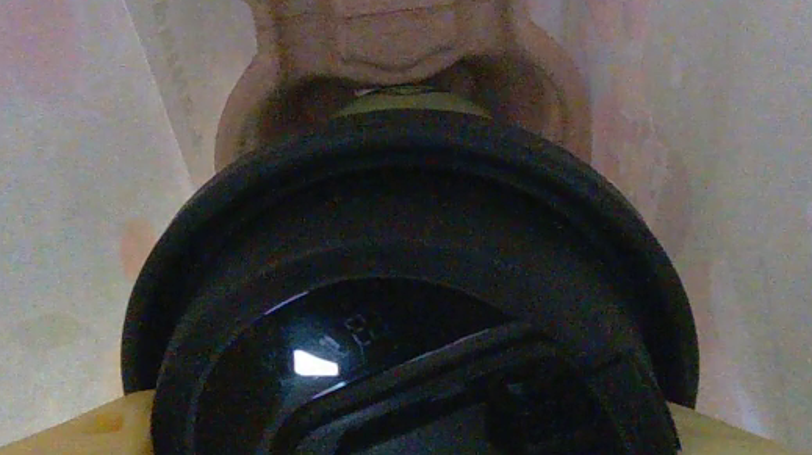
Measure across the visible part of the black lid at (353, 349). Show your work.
Physical span ≈ 8.4 cm
Edges: (124, 347), (695, 352)
Span in the image = √((695 − 124)² + (352 − 347)²) = 571 px
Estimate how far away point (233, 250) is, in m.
0.079
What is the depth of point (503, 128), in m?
0.081
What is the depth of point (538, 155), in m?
0.079
